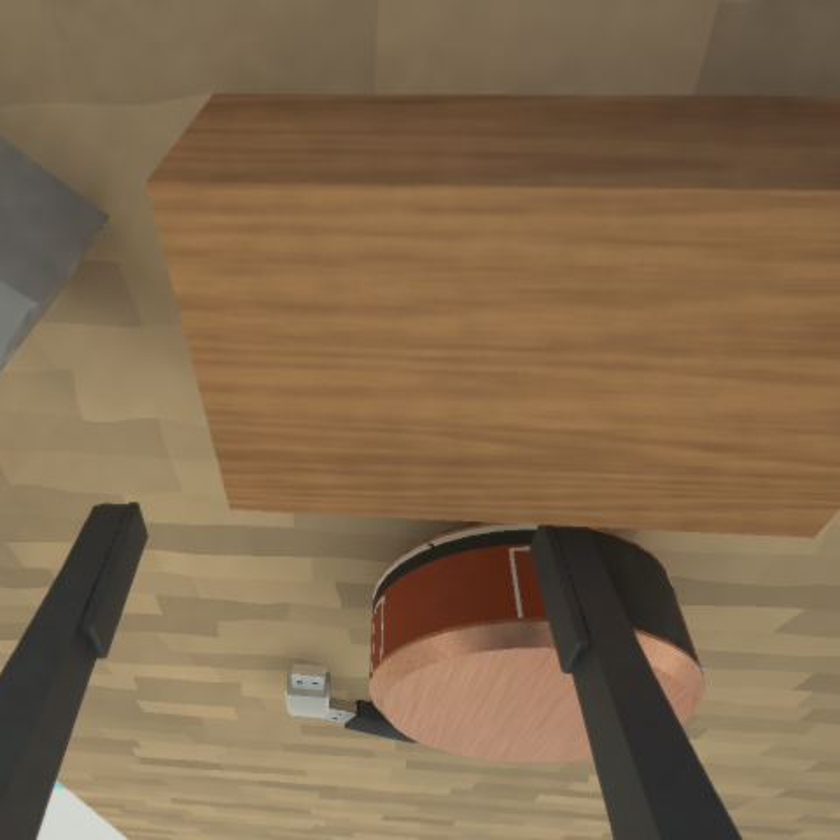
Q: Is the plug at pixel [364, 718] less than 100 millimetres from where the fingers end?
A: Nope.
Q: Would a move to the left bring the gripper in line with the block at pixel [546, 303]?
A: Nope.
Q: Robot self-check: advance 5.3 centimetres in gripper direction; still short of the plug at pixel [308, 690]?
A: Nope.
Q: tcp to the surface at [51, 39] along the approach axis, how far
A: The surface at [51, 39]: 0.9 inches.
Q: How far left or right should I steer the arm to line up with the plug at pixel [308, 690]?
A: About 0.6 inches to the left, I think.
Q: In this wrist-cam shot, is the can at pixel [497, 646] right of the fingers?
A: Yep.
